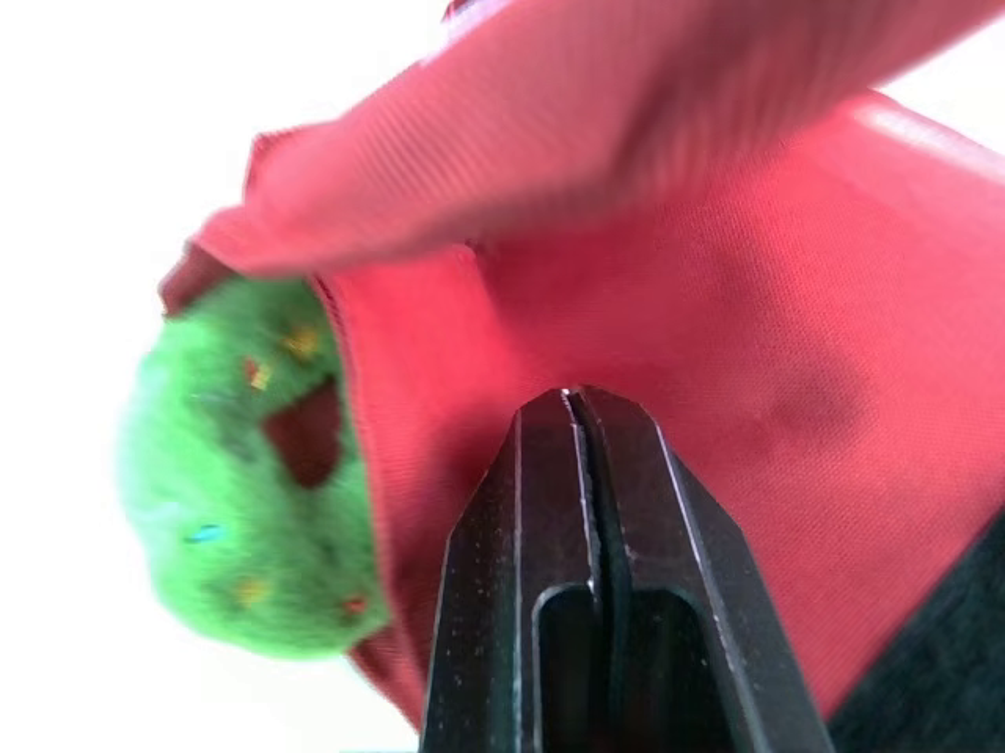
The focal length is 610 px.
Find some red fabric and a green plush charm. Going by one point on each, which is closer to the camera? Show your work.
Red fabric: at (793, 298), depth ≈ 11.0 cm
Green plush charm: at (256, 534), depth ≈ 8.2 cm
Comparison: 8.2 < 11.0
Answer: green plush charm
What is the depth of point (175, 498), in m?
0.084
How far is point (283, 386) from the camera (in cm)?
9.0
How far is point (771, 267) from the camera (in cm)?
11.2
